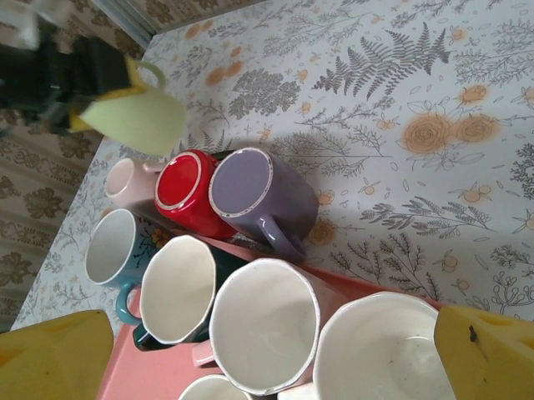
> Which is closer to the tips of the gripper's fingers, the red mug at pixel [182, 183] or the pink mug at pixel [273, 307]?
The pink mug
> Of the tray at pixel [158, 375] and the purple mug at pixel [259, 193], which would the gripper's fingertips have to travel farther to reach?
The tray
